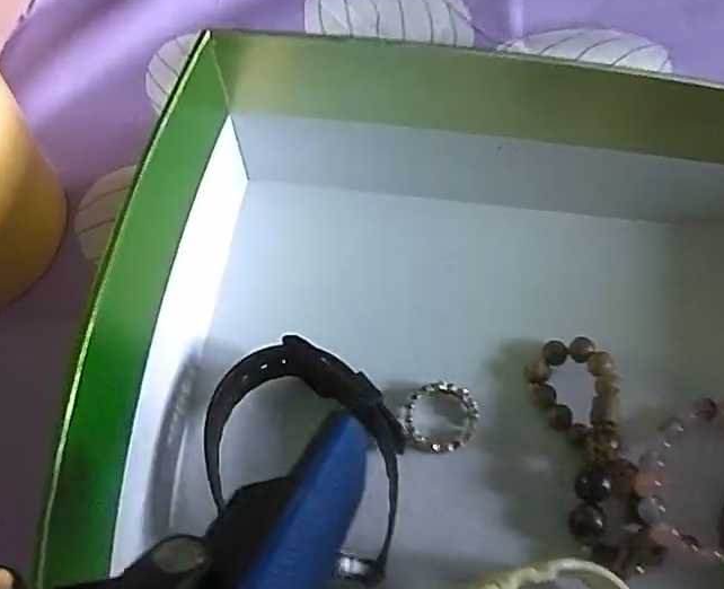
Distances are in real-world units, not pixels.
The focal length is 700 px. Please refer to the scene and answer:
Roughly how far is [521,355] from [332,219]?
0.264 feet

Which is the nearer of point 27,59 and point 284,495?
point 284,495

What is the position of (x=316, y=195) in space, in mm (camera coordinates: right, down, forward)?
(-17, -35, 247)

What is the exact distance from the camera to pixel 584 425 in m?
0.202

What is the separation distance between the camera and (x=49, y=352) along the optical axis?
0.749 ft

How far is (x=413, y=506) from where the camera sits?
0.197 meters

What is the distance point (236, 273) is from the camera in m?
0.235

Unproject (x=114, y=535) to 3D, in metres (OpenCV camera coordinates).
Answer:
(-0.066, 0.060, 0.162)

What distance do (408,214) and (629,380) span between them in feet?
0.310

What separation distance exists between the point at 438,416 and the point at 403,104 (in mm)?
95

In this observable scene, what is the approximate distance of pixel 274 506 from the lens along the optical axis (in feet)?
0.329

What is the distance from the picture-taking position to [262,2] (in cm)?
30.2

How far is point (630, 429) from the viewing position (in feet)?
0.660

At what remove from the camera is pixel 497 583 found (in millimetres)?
156

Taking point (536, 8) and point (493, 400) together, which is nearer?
point (493, 400)

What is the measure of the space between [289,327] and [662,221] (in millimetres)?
137

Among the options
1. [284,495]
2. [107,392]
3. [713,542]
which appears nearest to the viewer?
[284,495]
